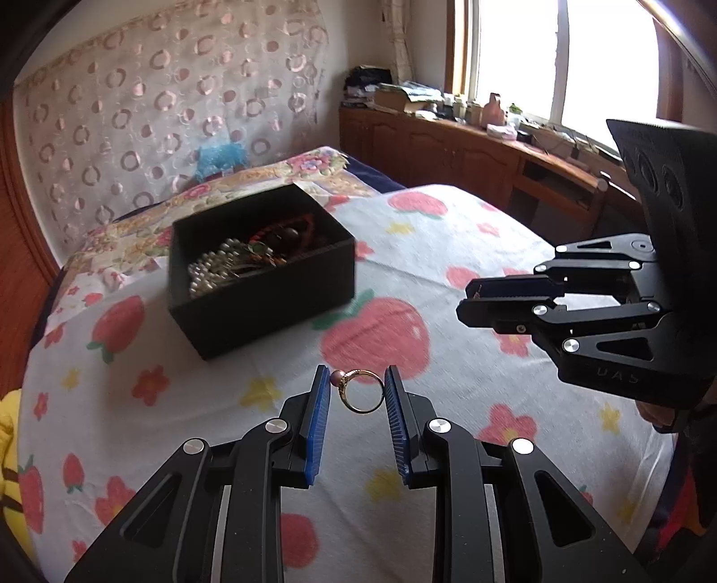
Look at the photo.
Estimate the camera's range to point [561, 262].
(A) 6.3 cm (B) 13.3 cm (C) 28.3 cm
(B)

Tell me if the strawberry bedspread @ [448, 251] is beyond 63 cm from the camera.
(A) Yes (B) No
(B)

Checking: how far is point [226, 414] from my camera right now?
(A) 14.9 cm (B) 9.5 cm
(A)

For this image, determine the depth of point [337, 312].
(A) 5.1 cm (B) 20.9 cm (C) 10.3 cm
(B)

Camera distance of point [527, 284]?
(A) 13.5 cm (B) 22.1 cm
(A)

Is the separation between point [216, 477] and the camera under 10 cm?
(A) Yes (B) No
(A)

